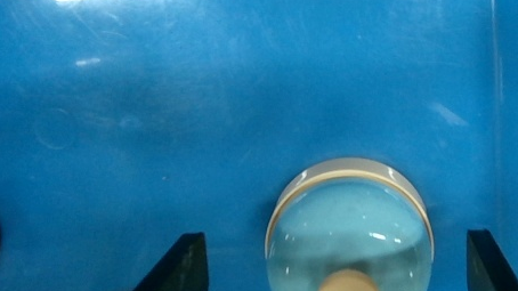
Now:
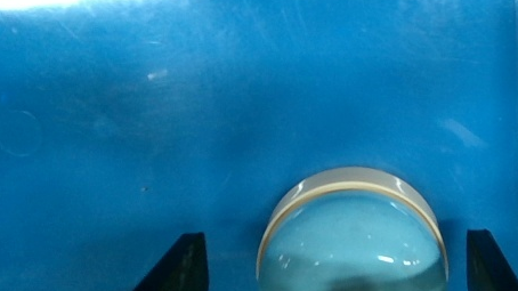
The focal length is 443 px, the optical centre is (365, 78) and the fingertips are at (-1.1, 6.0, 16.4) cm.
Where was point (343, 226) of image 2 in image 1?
[341, 208]
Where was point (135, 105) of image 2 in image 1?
[157, 103]
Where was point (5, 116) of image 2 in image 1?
[43, 114]
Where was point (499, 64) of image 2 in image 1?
[478, 66]
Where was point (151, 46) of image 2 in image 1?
[171, 51]
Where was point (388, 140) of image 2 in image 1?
[381, 134]
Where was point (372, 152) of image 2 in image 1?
[367, 144]
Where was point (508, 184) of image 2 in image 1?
[487, 172]
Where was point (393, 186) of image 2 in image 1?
[385, 174]
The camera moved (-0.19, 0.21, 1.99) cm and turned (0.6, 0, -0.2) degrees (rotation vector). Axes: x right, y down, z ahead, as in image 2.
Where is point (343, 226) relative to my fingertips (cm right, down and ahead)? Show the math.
Match in image 1: (341, 208)
Lens distortion: small
With the camera's turn undone = (341, 208) rotated by (-0.6, 0, 0.2) degrees = (340, 213)
Shift in y = 213 - 226 = -13 px
Pixels from centre = 213 - 78 = 135 px
Depth = (focal length * move down - pixels from centre * move ahead) / shift = (443 * 0.21 - 135 * 1.99) / (-13) = (93.03 - 268.65) / (-13) = -175.62 / (-13) = 13.5 cm
Right of the camera = (x - centre x) * depth / focal length = (343 - 365) * 13.5 / 443 = -0.7 cm
Down from the camera = (y - centre y) * depth / focal length = (226 - 78) * 13.5 / 443 = 4.5 cm
From the fingertips = (right, down, depth) - fingertips = (-0.7, 4.5, 13.5) - (-1.1, 6.0, 16.4) = (0.4, -1.5, -2.9) cm
Between the fingers? maybe
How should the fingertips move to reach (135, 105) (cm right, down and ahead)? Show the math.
Match in image 1: (157, 103)
Lens distortion: small
With the camera's turn undone = (157, 103) rotated by (-0.6, 0, 0.2) degrees = (157, 107)
Shift in x = 157 - 135 = 22 px
Pixels from centre = 157 - 365 = -208 px
Depth = (focal length * move right - pixels from centre * move ahead) / shift = (443 * (-0.19) - (-208) * 1.99) / 22 = (-84.17 - (-413.92)) / 22 = 329.75 / 22 = 15.0 cm
Right of the camera = (x - centre x) * depth / focal length = (135 - 365) * 15.0 / 443 = -7.8 cm
Down from the camera = (y - centre y) * depth / focal length = (105 - 78) * 15.0 / 443 = 0.9 cm
From the fingertips = (right, down, depth) - fingertips = (-7.8, 0.9, 15.0) - (-1.1, 6.0, 16.4) = (-6.7, -5.1, -1.4) cm
Between the fingers? no
